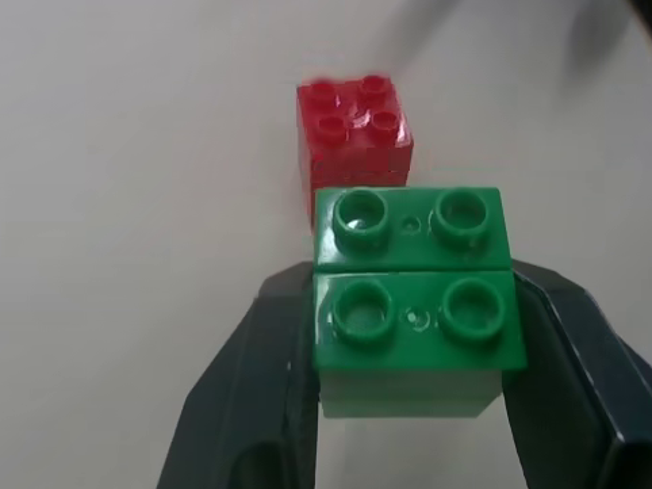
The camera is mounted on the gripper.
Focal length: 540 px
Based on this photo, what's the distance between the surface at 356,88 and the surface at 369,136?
about 2.2 cm

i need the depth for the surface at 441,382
about 8.1 cm

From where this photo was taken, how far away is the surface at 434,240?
about 8.7 cm

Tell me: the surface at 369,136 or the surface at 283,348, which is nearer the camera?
the surface at 283,348

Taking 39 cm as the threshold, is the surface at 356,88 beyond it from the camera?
nope

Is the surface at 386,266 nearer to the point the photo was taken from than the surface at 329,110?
yep

